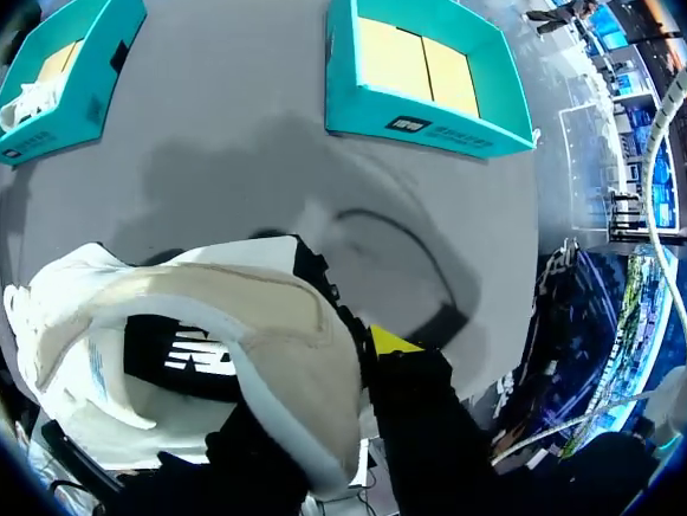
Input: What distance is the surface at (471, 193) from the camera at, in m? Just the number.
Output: 0.460
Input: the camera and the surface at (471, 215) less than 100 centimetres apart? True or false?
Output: true
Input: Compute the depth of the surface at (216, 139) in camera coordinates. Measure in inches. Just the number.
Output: 11.9
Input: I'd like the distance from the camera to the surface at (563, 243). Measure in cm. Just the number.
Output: 203.7
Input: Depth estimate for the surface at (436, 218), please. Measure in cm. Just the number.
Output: 43.7
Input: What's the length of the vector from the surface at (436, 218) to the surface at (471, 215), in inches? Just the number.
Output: 3.8
